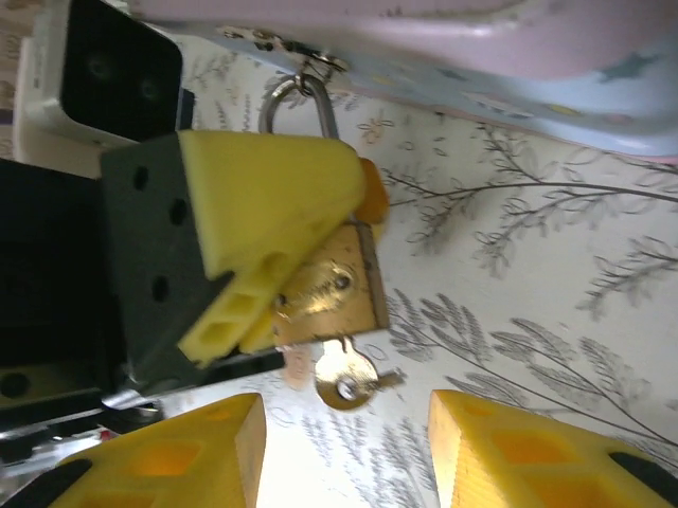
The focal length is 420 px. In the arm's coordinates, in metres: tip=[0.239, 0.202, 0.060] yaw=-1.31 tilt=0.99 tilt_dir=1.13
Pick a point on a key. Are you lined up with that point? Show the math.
Key: at (344, 376)
Spot straight below the gripper: (357, 408)
Error right in the image: about -0.003 m
Error up in the image: about 0.007 m
Image right, in the arm's axes = (cos(yaw), sin(yaw)) = (cos(-1.31), sin(-1.31)) = (0.258, -0.966)
Image up, in the arm's axes = (-sin(yaw), cos(yaw)) = (0.966, 0.258)
Move = error right * image right + error up * image up = -0.003 * (0.258, -0.966) + 0.007 * (0.966, 0.258) = (0.006, 0.005) m
Target = tip + move = (0.239, 0.202) + (0.006, 0.005) = (0.245, 0.207) m
Distance to move = sqrt(0.006^2 + 0.005^2) = 0.008 m
Lined up (within 0.02 m)? 0.008 < 0.02, so yes
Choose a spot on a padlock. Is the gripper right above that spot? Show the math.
Padlock: at (328, 291)
Spot straight below the gripper: (357, 408)
Error right in the image: about -0.001 m
Error up in the image: about 0.026 m
Image right, in the arm's axes = (cos(yaw), sin(yaw)) = (cos(-1.31), sin(-1.31)) = (0.258, -0.966)
Image up, in the arm's axes = (-sin(yaw), cos(yaw)) = (0.966, 0.258)
Move = error right * image right + error up * image up = -0.001 * (0.258, -0.966) + 0.026 * (0.966, 0.258) = (0.025, 0.008) m
Target = tip + move = (0.239, 0.202) + (0.025, 0.008) = (0.264, 0.210) m
Distance to move = sqrt(0.025^2 + 0.008^2) = 0.026 m
Lined up (within 0.02 m)? 0.026 >= 0.02, so no
